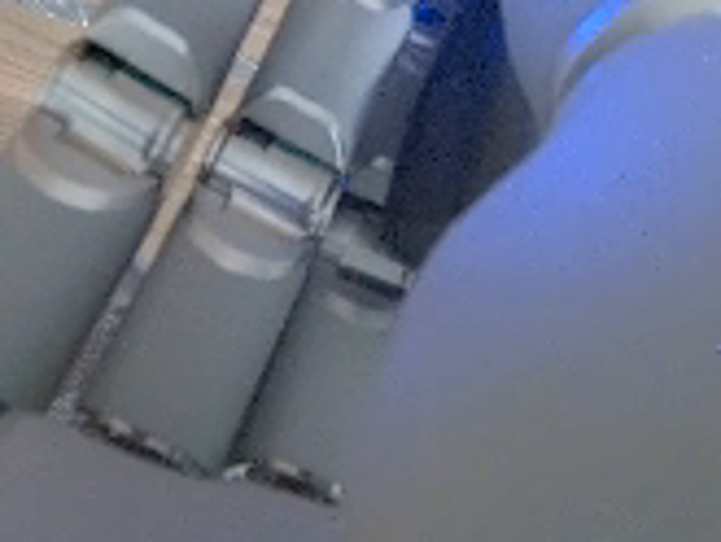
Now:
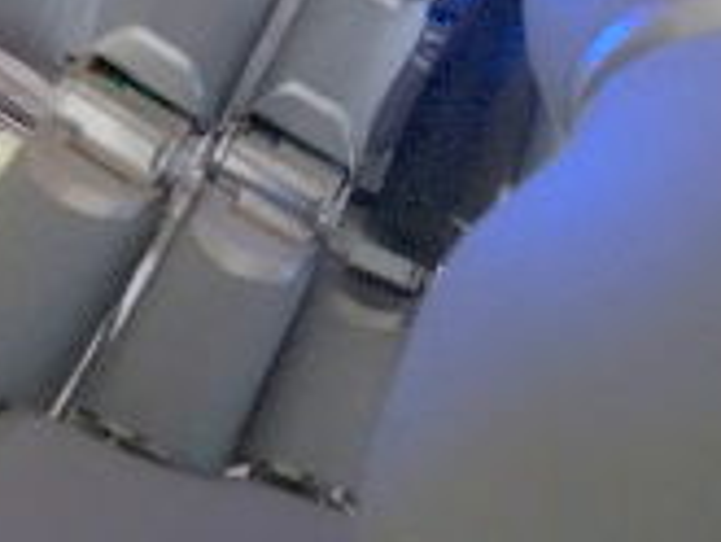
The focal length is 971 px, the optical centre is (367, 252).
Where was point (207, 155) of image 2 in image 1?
moved
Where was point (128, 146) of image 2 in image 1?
moved
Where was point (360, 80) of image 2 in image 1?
moved
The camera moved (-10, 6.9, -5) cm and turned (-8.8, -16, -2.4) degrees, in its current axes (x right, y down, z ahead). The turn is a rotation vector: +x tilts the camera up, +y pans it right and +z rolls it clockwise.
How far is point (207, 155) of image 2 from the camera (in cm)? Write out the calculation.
Match in image 1: it moved, so can't triangulate
Depth ≈ 11.4 cm
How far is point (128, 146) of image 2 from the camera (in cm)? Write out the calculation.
Match in image 1: it moved, so can't triangulate
Depth ≈ 11.0 cm
